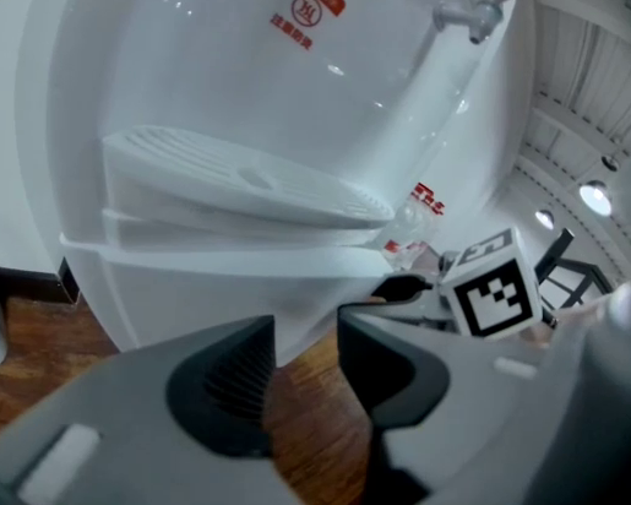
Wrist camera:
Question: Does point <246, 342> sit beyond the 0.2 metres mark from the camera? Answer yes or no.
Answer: No

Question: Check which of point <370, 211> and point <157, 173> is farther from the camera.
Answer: point <370, 211>

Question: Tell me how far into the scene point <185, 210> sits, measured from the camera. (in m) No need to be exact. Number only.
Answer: 0.07

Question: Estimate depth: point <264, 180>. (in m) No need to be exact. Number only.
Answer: 0.08

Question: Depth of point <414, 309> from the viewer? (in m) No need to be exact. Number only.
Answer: 0.16

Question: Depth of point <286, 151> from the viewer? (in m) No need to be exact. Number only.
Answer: 0.11

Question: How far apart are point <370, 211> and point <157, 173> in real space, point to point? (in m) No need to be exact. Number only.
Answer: 0.14

